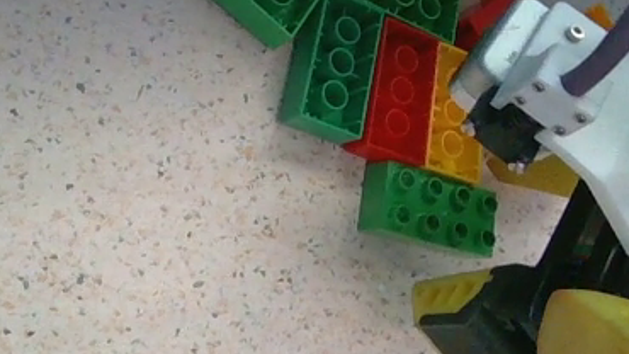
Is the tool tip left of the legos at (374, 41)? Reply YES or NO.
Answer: YES
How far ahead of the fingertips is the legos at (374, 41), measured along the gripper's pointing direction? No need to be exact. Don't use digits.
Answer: twenty-one centimetres
